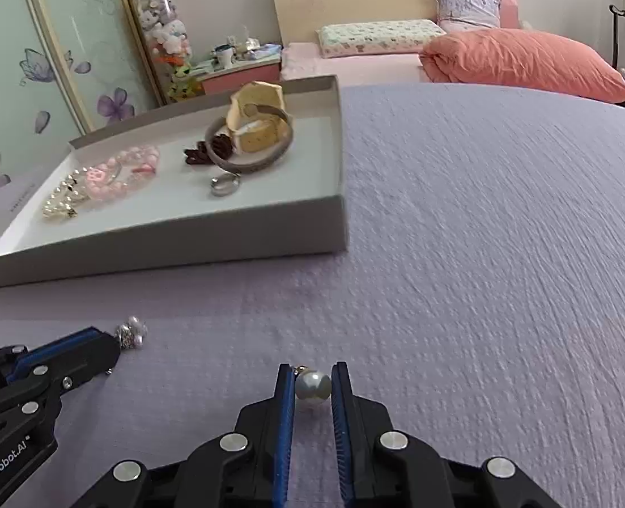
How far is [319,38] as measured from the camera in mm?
1625

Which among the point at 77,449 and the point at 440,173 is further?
the point at 440,173

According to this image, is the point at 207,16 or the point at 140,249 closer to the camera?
the point at 140,249

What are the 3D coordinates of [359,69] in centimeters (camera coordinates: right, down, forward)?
(19.6, -78.8, 133.0)

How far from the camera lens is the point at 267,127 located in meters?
0.259

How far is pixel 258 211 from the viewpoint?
158mm

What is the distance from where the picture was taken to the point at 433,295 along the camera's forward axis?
0.152 m

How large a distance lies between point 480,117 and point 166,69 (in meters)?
2.114

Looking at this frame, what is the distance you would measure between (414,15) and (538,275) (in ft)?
6.984

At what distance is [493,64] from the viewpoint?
82.9 centimetres

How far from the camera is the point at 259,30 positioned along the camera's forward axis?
1.792m

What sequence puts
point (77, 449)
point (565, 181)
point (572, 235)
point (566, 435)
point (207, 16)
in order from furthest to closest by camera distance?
1. point (207, 16)
2. point (565, 181)
3. point (572, 235)
4. point (77, 449)
5. point (566, 435)

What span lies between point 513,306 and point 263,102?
0.263m

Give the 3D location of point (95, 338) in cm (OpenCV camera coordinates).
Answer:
(-10.2, 3.7, 13.7)

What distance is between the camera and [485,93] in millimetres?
323

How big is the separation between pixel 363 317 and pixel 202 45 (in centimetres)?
226.0

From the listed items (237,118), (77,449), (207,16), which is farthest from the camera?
(207,16)

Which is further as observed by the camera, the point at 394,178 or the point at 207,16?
the point at 207,16

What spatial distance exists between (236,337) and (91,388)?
0.083m

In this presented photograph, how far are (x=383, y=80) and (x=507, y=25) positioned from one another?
126.0 cm

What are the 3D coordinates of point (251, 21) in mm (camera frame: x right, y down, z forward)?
(-359, -1409, 1749)

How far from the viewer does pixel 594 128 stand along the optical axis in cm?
26.1

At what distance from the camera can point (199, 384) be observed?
137mm
